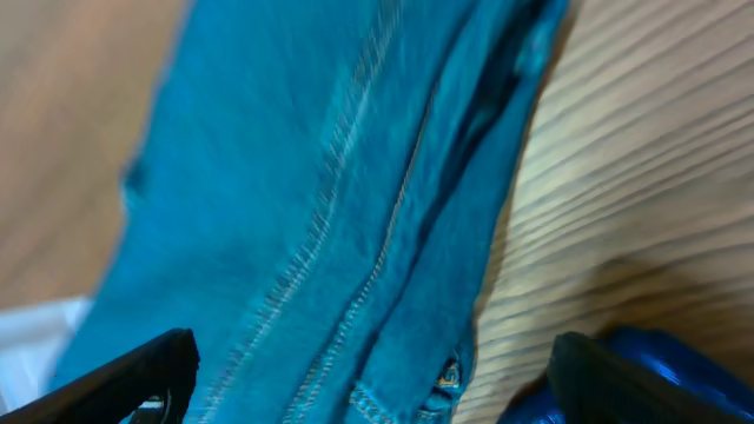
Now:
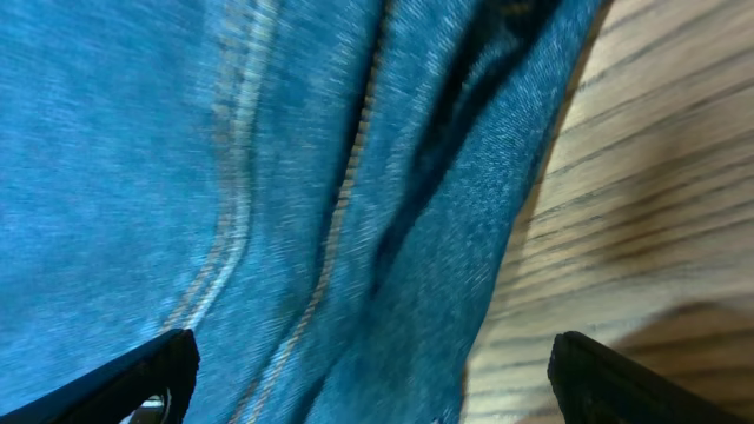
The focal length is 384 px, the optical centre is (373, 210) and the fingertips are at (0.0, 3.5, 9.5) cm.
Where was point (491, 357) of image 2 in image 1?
[492, 313]
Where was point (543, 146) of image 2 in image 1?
[517, 163]
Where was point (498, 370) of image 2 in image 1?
[497, 323]
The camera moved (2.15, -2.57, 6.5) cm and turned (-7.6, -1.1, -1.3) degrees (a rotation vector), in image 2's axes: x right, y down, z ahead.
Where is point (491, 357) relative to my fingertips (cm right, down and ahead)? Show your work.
In image 1: (492, 313)
Lens distortion: small
Corrected for the turn = (492, 313) rotated by (7.6, 1.1, 1.3) degrees = (495, 263)
Parallax in y = 263 - 357 = -94 px
Pixels from centre = 263 - 210 = 53 px
Depth = (focal length * move down - pixels from centre * move ahead) / parallax = (384 * (-2.57) - 53 * 6.5) / (-94) = (-986.88 - 344.5) / (-94) = -1331.38 / (-94) = 14.2 cm
Right of the camera = (x - centre x) * depth / focal length = (491 - 373) * 14.2 / 384 = 4.4 cm
Down from the camera = (y - centre y) * depth / focal length = (357 - 210) * 14.2 / 384 = 5.4 cm
Offset = (right, down, depth) - fingertips = (4.4, 5.4, 14.2) - (0.0, 3.5, 9.5) = (4.4, 1.9, 4.7) cm
If I closed now, would that point be between the fingertips? no
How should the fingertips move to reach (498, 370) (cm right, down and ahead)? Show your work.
In image 1: (497, 323)
Lens distortion: small
Corrected for the turn = (497, 323) rotated by (7.6, 1.1, 1.3) degrees = (499, 273)
Parallax in y = 273 - 370 = -97 px
Pixels from centre = 273 - 210 = 63 px
Depth = (focal length * move down - pixels from centre * move ahead) / parallax = (384 * (-2.57) - 63 * 6.5) / (-97) = (-986.88 - 409.5) / (-97) = -1396.38 / (-97) = 14.4 cm
Right of the camera = (x - centre x) * depth / focal length = (498 - 373) * 14.4 / 384 = 4.7 cm
Down from the camera = (y - centre y) * depth / focal length = (370 - 210) * 14.4 / 384 = 6.0 cm
Offset = (right, down, depth) - fingertips = (4.7, 6.0, 14.4) - (0.0, 3.5, 9.5) = (4.7, 2.5, 4.9) cm
If I closed now, would that point be between the fingertips? no
